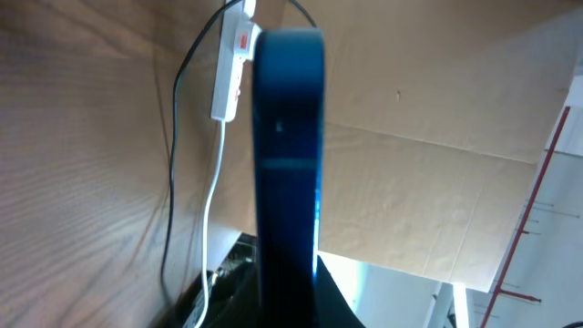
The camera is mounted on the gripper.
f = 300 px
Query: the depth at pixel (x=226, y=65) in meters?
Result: Approximately 0.439 meters.
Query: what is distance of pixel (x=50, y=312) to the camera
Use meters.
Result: Estimated at 0.225 meters.
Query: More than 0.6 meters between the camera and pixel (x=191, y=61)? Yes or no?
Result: No
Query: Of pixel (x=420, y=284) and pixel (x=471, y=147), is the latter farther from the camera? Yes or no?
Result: No
